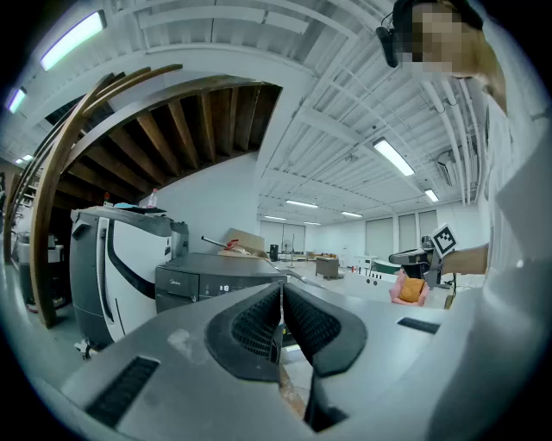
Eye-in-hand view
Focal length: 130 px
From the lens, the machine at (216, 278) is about 0.46 m away.
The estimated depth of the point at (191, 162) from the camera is 1.47 m.
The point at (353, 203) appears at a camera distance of 4.12 m.
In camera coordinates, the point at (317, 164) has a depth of 2.46 m.
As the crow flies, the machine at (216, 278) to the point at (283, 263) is 5.56 m.
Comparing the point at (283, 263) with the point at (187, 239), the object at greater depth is the point at (283, 263).
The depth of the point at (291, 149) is 2.11 m.
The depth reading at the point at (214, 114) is 1.05 m.
